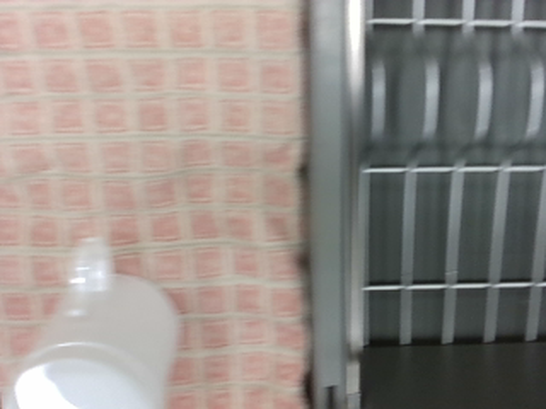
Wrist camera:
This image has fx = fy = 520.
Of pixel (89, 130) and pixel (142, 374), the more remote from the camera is pixel (89, 130).
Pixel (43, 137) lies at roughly 0.277 m from the camera.
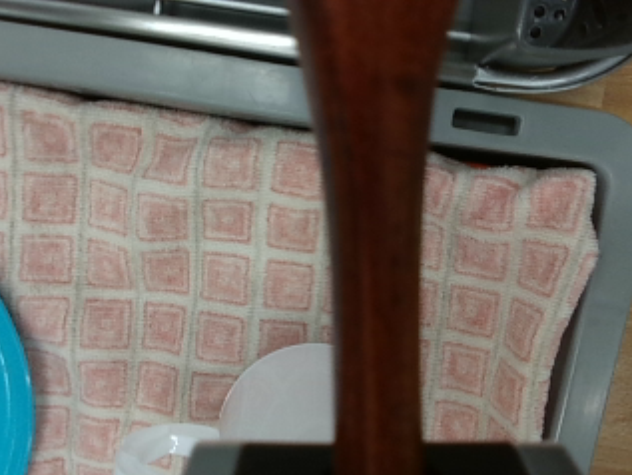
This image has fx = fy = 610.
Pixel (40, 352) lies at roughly 0.225 m from the camera.
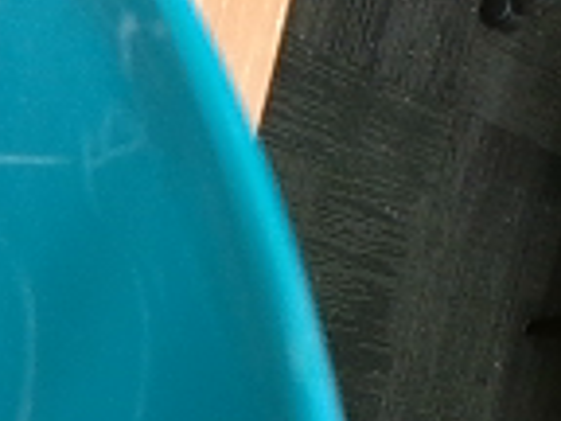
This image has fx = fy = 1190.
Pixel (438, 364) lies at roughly 1.721 m from the camera.
